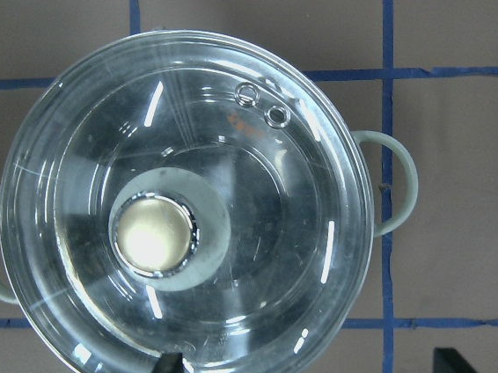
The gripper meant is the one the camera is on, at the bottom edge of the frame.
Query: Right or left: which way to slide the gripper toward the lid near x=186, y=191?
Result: Left
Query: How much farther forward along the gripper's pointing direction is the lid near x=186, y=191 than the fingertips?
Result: ~6.8 cm
